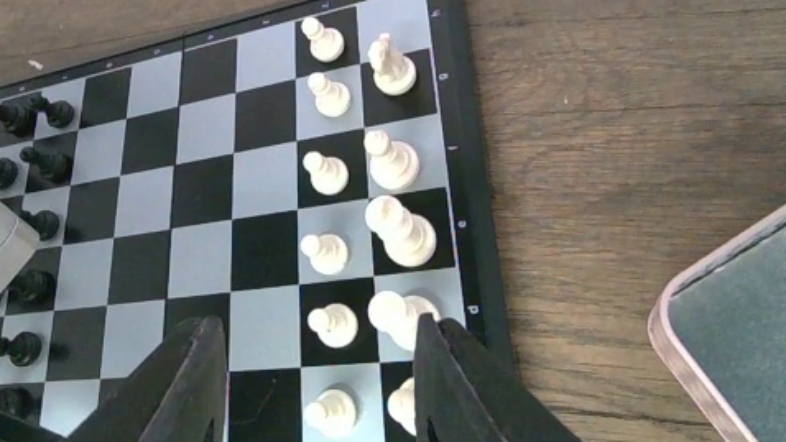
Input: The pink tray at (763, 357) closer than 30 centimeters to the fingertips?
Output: Yep.
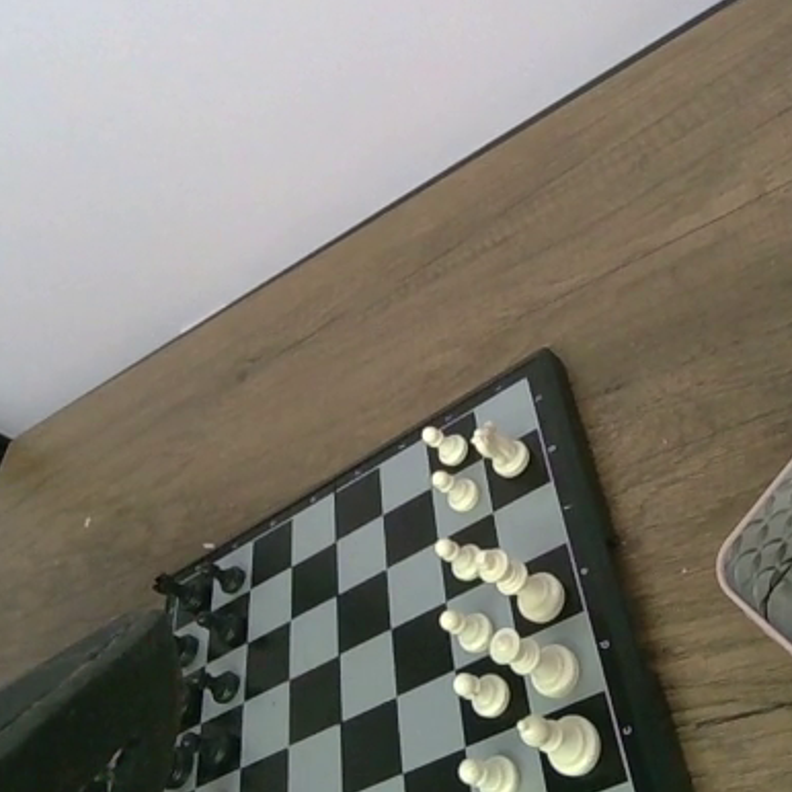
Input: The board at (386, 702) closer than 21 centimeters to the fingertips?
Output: Nope.
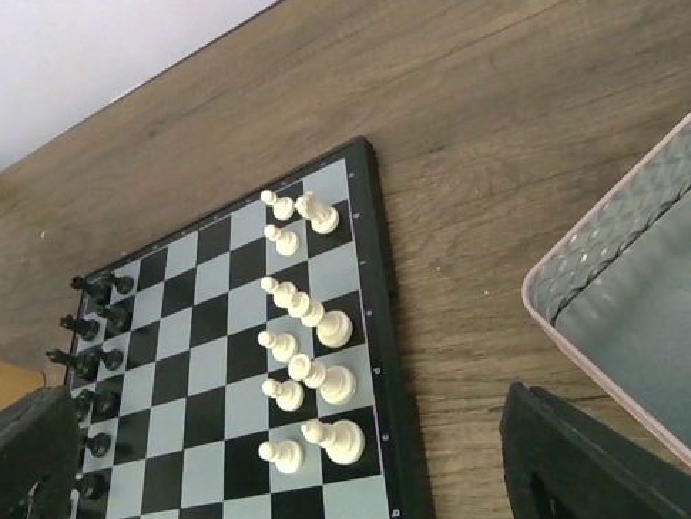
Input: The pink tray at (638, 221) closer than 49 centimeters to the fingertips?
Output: Yep.
